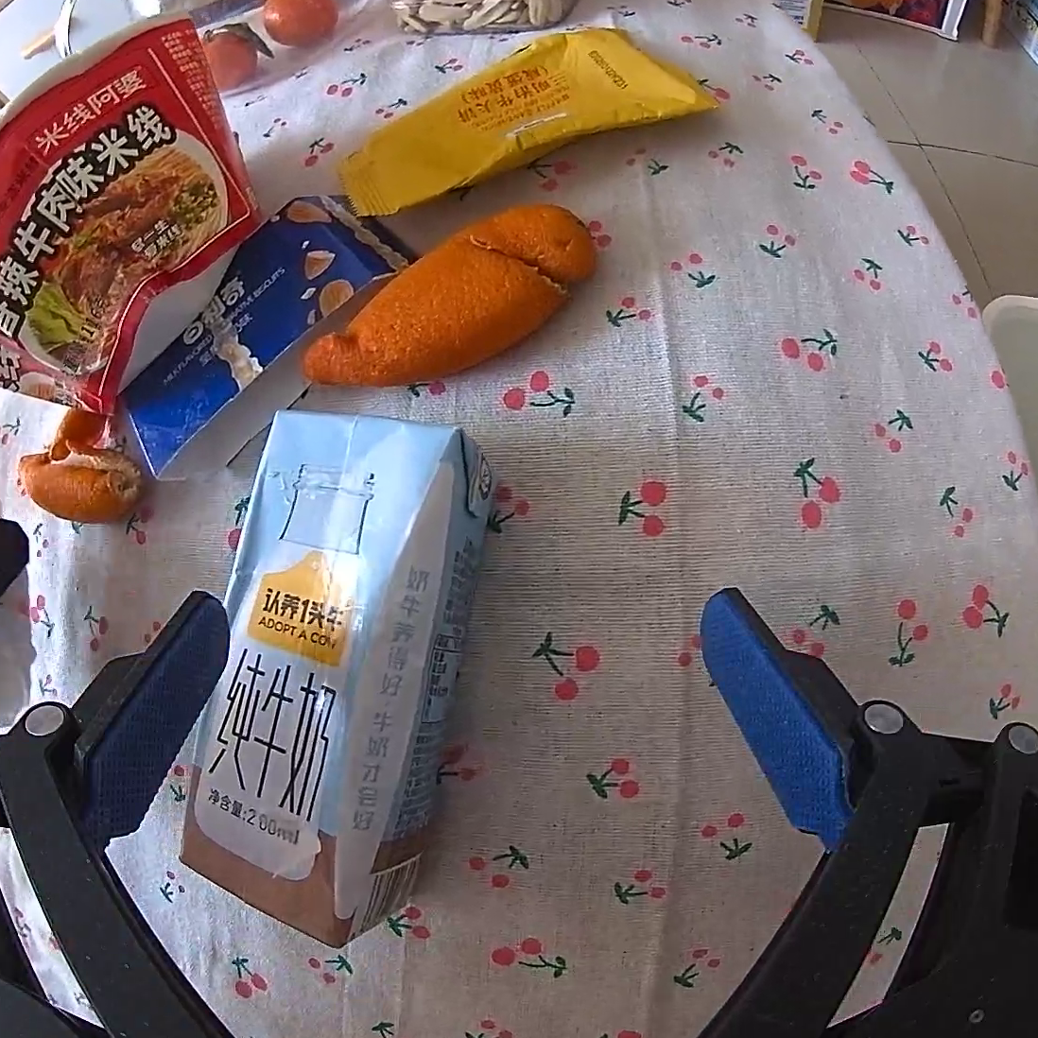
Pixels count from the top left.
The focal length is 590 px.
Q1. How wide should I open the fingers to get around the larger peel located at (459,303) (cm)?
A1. Approximately 3 centimetres.

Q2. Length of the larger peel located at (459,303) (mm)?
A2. My estimate is 78 millimetres.

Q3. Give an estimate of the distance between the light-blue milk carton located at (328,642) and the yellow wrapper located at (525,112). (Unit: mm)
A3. Somewhere around 176 millimetres.

